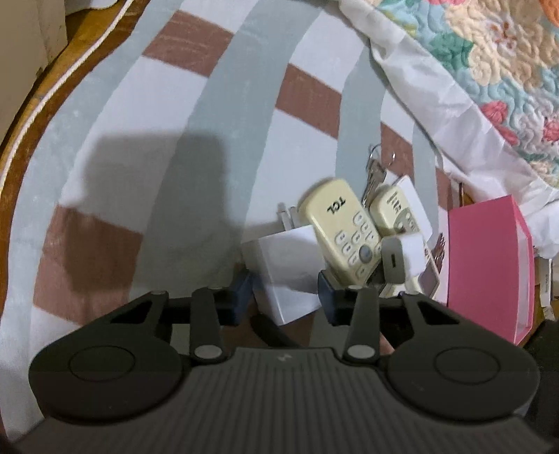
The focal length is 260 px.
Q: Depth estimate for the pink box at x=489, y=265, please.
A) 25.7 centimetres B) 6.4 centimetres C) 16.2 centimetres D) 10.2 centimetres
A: A)
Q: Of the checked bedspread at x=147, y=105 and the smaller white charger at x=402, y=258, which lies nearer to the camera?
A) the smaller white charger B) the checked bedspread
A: B)
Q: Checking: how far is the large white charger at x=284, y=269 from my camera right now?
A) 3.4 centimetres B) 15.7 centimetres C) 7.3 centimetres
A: B)
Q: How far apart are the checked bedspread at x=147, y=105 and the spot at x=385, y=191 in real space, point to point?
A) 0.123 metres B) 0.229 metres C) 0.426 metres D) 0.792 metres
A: B)
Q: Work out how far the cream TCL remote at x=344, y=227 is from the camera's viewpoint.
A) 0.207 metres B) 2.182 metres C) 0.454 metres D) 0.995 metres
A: A)
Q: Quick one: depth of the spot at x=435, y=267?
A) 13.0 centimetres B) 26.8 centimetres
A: B)
